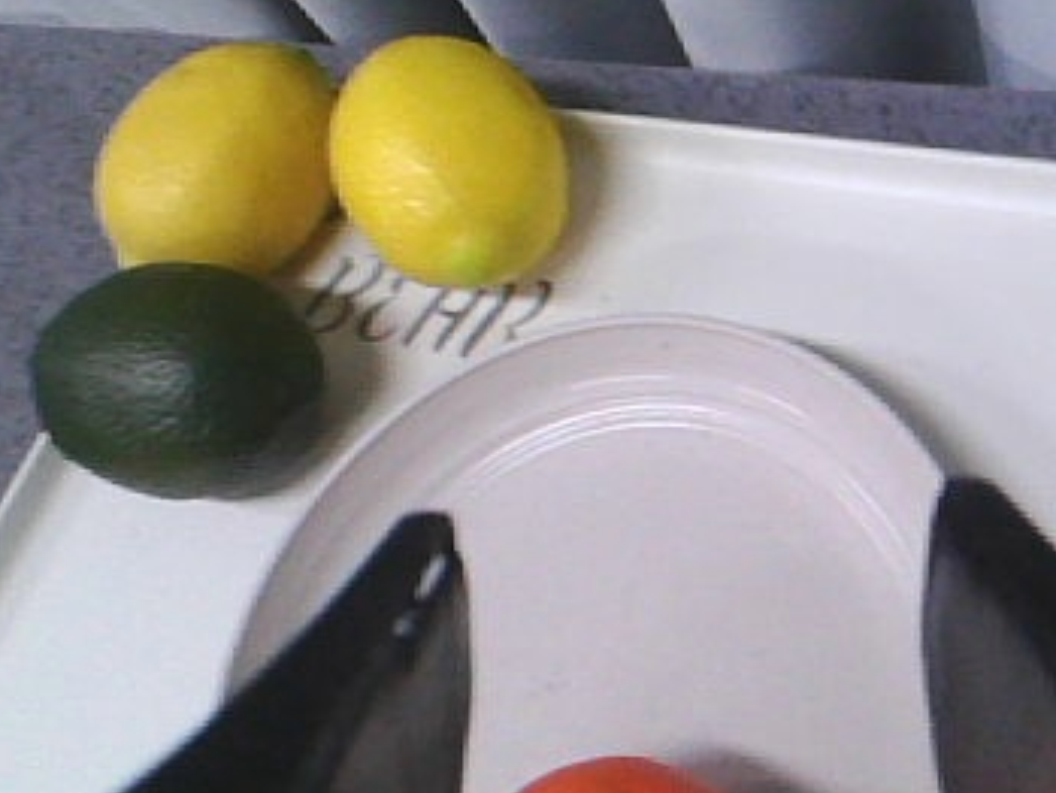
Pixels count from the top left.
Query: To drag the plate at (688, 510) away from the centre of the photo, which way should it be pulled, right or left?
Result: right
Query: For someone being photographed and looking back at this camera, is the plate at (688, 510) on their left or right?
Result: left
